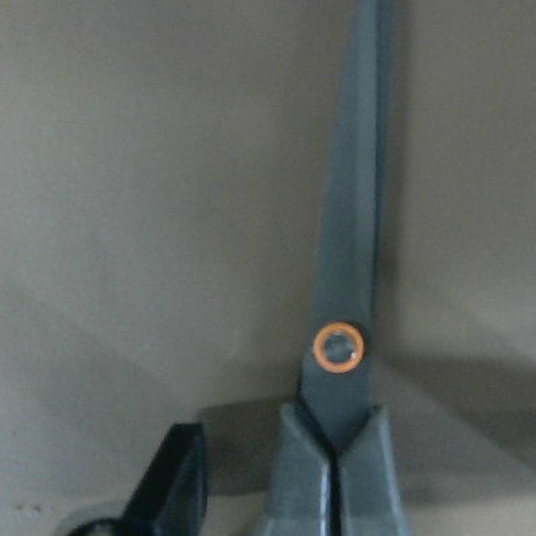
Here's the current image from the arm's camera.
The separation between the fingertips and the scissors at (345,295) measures 51 mm.
